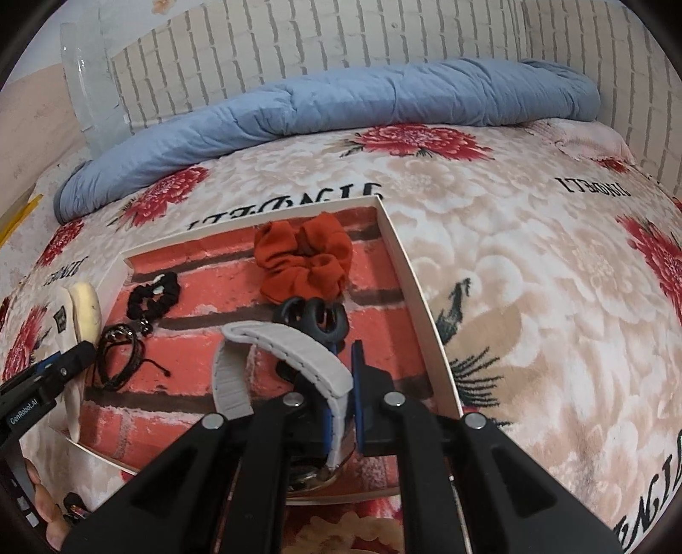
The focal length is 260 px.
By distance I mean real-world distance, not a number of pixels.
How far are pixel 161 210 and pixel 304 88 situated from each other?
1.459ft

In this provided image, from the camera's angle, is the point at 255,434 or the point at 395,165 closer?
the point at 255,434

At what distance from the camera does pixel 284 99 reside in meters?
0.519

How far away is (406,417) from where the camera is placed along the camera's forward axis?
0.221ft

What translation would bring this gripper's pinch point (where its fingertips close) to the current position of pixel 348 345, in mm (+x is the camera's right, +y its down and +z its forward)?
(3, 8, 43)

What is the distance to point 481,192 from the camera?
0.279 metres

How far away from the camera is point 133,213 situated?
42.6 centimetres

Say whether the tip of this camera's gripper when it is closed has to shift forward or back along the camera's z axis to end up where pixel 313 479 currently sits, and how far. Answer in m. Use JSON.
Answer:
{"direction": "back", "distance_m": 0.050}

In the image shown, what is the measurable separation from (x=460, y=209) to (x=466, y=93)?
0.475 m

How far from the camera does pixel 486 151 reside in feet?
1.294

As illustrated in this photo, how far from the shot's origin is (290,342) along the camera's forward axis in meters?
0.094

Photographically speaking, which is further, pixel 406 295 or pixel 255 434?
pixel 406 295

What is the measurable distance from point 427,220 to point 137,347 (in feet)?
1.010

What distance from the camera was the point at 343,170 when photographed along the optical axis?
1.183 feet

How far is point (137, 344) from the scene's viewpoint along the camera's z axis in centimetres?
17.4

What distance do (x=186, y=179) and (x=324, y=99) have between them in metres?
0.369

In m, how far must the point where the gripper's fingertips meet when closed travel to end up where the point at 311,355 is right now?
0.039

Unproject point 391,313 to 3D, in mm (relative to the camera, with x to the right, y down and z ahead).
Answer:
(36, 24, 187)

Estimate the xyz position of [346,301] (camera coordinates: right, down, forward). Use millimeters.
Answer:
(4, 17, 199)

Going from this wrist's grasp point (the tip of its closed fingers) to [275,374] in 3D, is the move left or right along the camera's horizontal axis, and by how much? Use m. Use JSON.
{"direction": "left", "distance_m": 0.045}

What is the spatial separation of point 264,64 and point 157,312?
98.6 cm

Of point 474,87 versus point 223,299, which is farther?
point 474,87

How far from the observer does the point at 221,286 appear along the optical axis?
227 millimetres

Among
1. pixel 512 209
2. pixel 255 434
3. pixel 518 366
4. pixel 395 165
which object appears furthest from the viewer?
pixel 395 165

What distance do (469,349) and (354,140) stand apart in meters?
0.470

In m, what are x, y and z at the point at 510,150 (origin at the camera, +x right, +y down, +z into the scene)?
(0.341, -0.261, 0.403)

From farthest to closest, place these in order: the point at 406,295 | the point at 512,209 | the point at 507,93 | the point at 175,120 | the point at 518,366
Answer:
the point at 175,120 > the point at 507,93 > the point at 512,209 > the point at 406,295 > the point at 518,366
